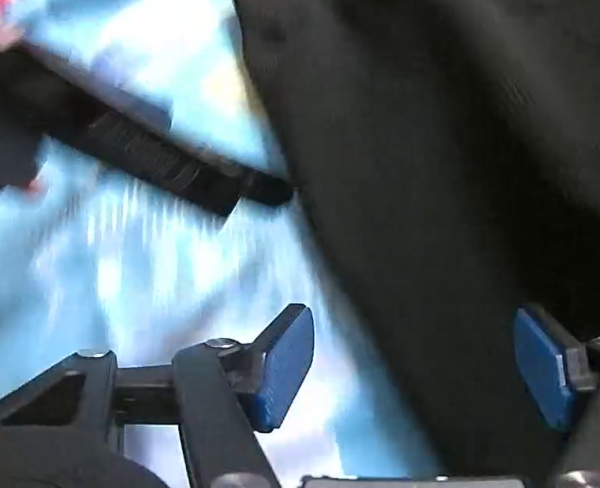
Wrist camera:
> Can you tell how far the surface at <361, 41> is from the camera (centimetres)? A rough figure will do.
29 centimetres.
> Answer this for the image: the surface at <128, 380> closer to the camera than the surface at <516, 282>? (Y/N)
Y.
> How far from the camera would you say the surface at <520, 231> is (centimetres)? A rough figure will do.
20 centimetres.
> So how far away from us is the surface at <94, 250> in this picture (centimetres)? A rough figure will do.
28 centimetres.
